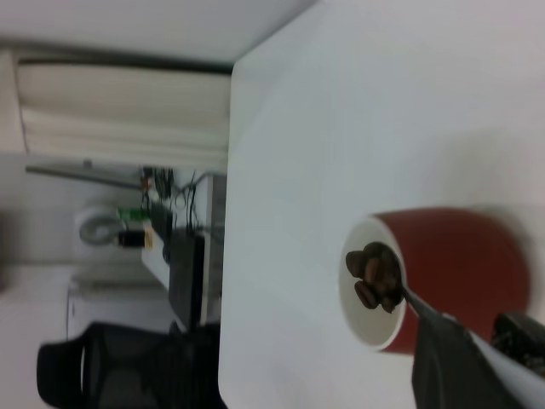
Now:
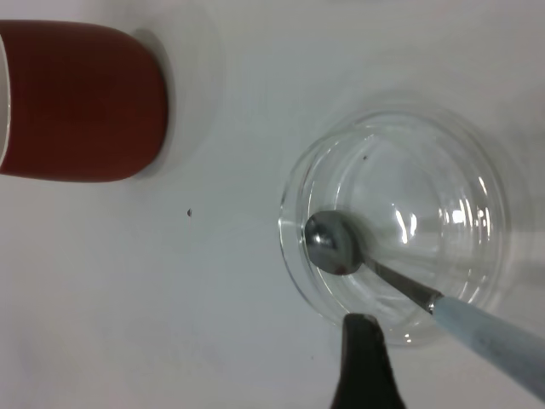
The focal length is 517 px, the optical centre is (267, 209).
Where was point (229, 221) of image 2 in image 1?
out of view
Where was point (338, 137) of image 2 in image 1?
out of view
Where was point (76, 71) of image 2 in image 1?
[454, 281]
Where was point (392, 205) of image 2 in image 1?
out of view
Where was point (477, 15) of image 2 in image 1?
out of view
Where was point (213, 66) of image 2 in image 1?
out of view
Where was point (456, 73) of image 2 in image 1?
out of view
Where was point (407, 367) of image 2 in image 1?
out of view
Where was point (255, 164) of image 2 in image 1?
out of view
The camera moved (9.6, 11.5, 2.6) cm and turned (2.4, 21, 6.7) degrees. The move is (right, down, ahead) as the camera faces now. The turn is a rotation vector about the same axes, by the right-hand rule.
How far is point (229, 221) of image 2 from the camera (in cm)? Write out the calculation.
Match in image 1: out of view, so can't triangulate
Depth by eye ≈ 27.7 cm
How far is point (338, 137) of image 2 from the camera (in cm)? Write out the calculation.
Match in image 1: out of view, so can't triangulate
Depth by eye ≈ 21.9 cm
